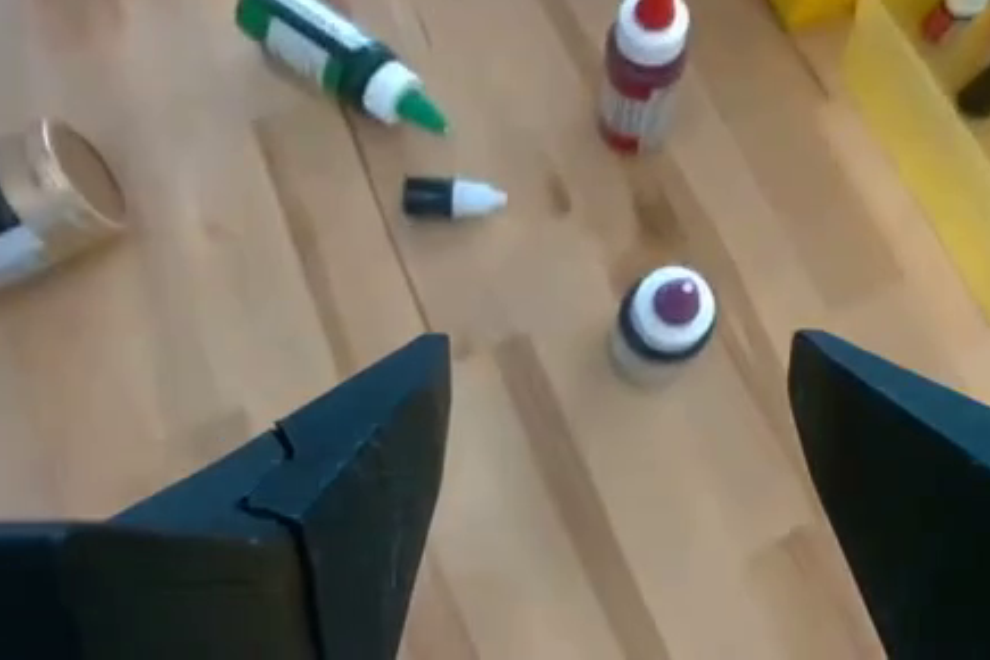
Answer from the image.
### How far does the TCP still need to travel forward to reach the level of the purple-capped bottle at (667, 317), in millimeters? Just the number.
126

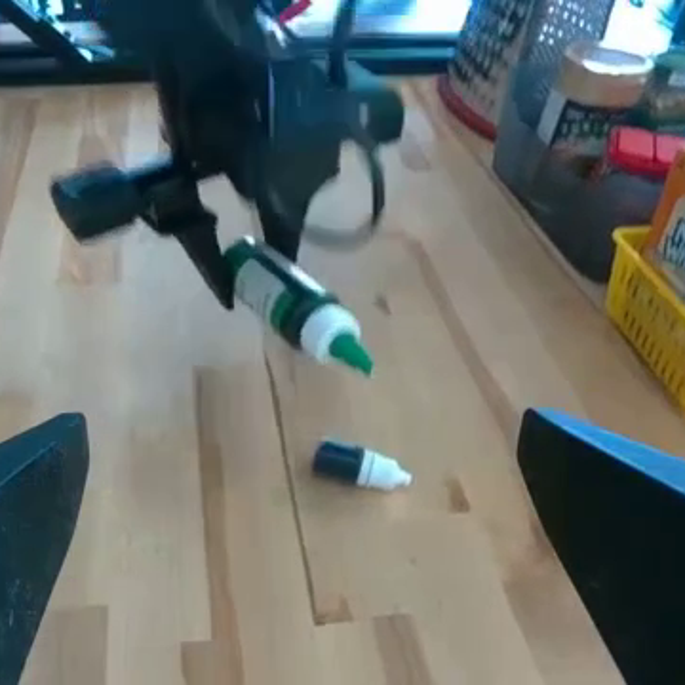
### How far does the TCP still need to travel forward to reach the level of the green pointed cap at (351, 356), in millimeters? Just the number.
185

